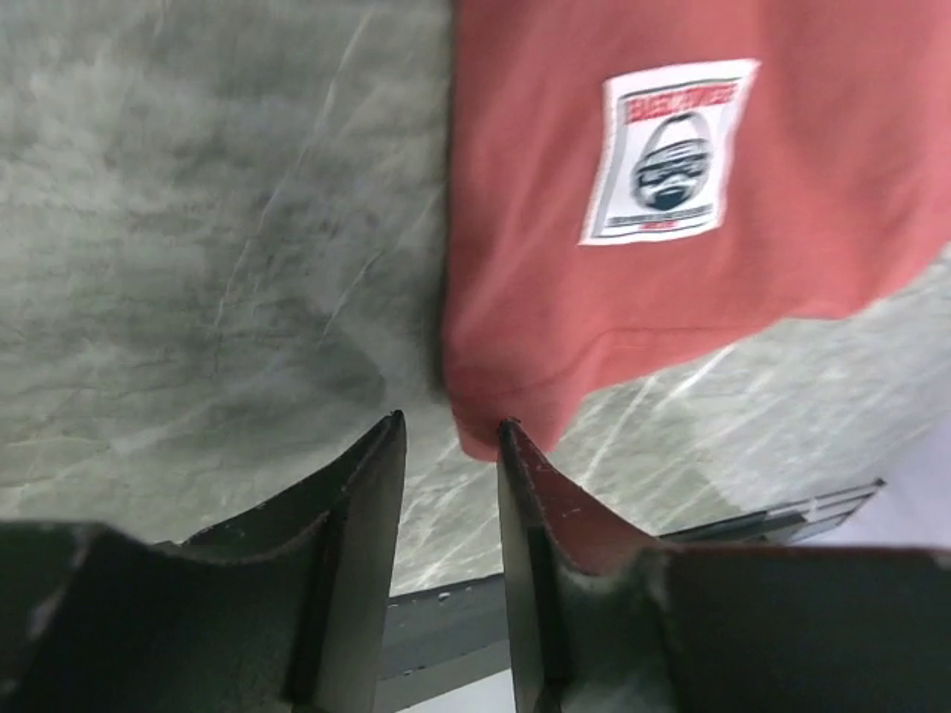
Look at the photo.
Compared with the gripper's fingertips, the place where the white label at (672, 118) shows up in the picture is higher.
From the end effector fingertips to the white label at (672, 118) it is 3.5 in.
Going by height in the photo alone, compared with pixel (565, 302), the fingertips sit lower.
